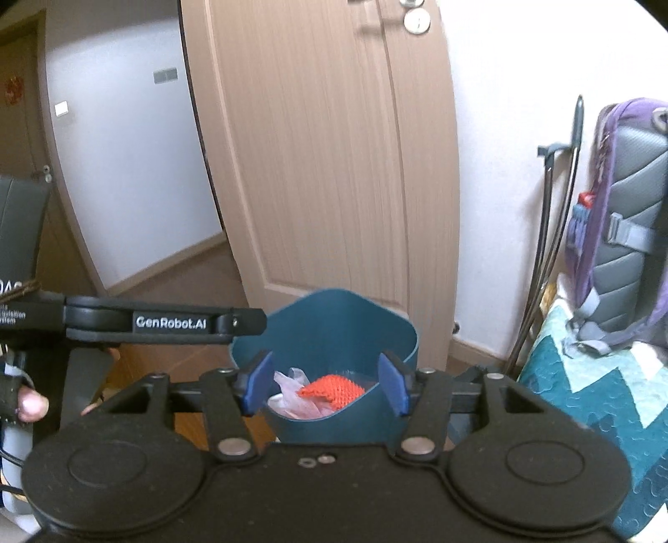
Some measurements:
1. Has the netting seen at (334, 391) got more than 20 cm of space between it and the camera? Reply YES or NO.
YES
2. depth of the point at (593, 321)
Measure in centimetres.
38.0 cm
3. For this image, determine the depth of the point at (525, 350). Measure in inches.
25.5 in
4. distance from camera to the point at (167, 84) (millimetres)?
1573 mm
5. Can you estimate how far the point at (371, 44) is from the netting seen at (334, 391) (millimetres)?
673 mm
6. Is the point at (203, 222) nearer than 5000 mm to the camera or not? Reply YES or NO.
YES
